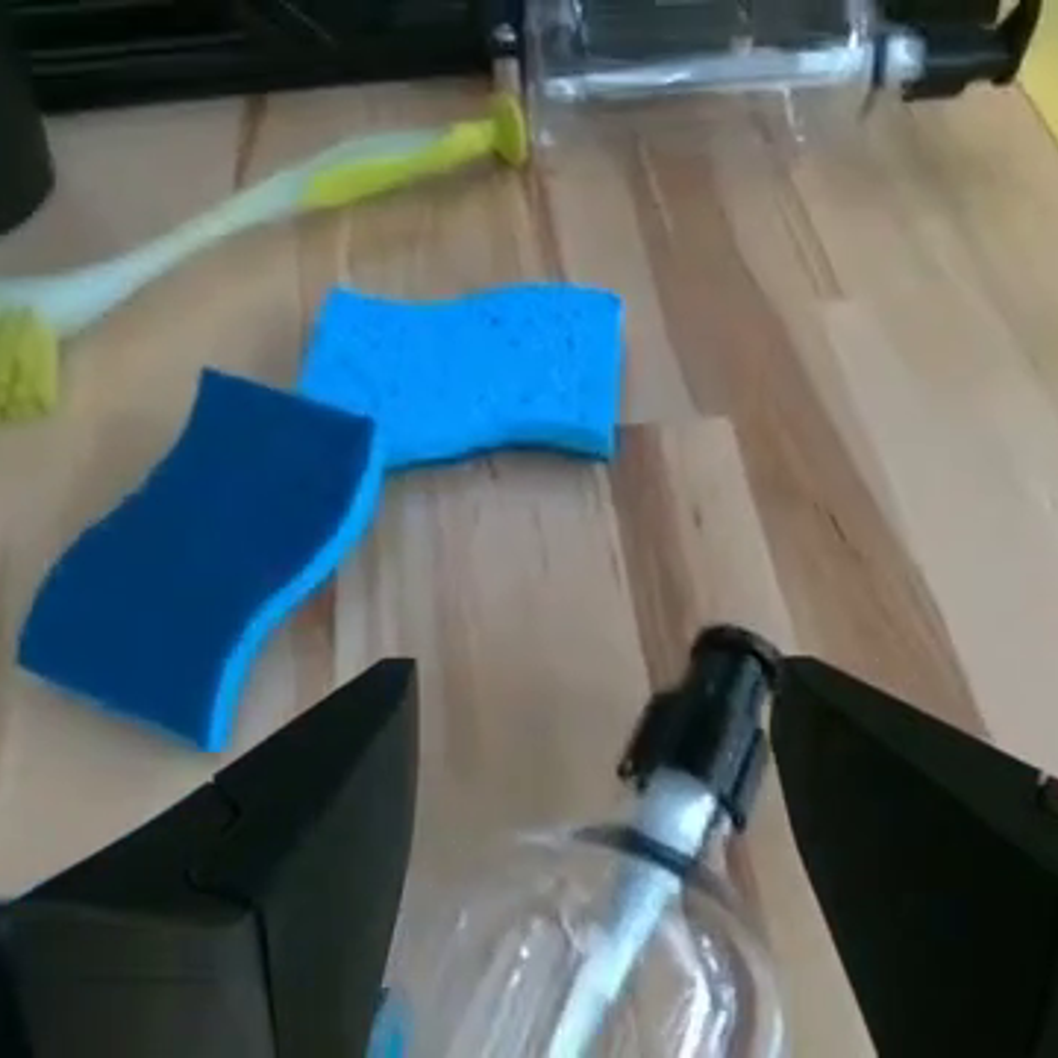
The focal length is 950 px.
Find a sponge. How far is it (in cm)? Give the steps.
Location: (171, 586)
Opposite edges: (106, 705), (305, 400)
Size in the image = √((305 - 106)² + (705 - 400)²) = 364 px
Real size ≈ 10.5 cm
Depth = focal length × real size / size in the image = 950 × 10.5 / 364 = 27.4 cm
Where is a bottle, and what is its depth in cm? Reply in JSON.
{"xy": [592, 956], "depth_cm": 19.3}
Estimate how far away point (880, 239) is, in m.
0.368
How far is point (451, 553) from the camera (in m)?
0.295
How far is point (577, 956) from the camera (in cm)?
19.3
